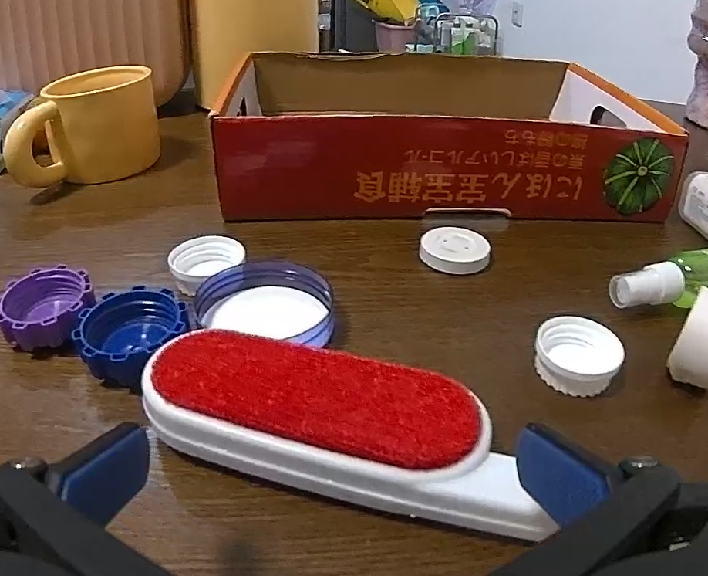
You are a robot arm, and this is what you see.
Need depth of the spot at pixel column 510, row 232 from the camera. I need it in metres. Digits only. 0.368
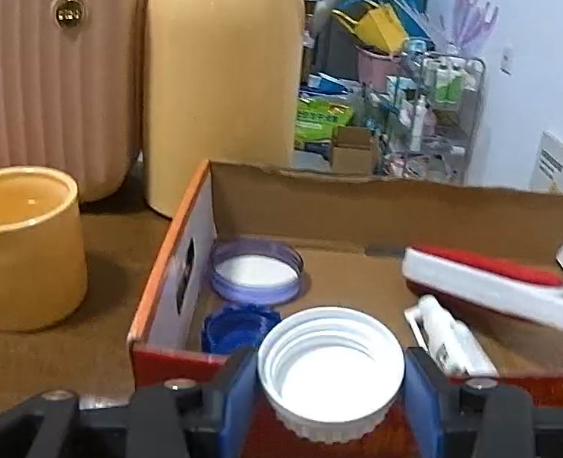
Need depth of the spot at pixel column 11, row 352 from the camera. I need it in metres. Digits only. 0.327
